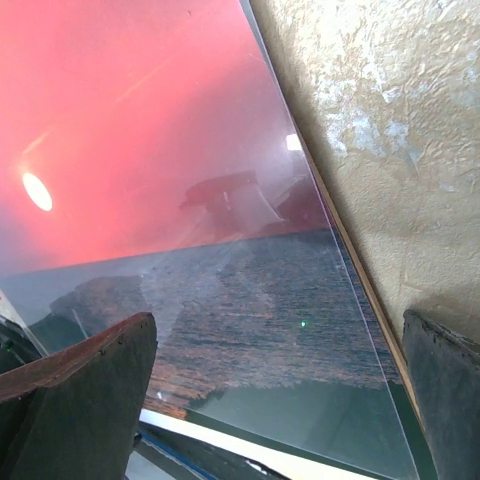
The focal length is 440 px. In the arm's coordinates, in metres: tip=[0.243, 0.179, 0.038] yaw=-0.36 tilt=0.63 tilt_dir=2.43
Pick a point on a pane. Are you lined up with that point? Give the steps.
Pane: at (103, 150)
Where the gripper would land if it went straight down: (314, 285)
Gap right in the picture ≈ -0.112 m
Gap up in the picture ≈ 0.030 m
Picture right, in the arm's axes = (cos(yaw), sin(yaw)) = (cos(-0.36), sin(-0.36)) = (0.936, -0.352)
Picture up, in the arm's axes = (-sin(yaw), cos(yaw)) = (0.352, 0.936)
Move = gap right × picture right + gap up × picture up = -0.112 × (0.936, -0.352) + 0.030 × (0.352, 0.936) = (-0.094, 0.068) m
Target = tip + move = (0.243, 0.179) + (-0.094, 0.068) = (0.149, 0.247) m
Length of the move = √((-0.094)² + 0.068²) = 0.116 m
Lined up (within 0.02 m)? 0.116 ≥ 0.02, so no
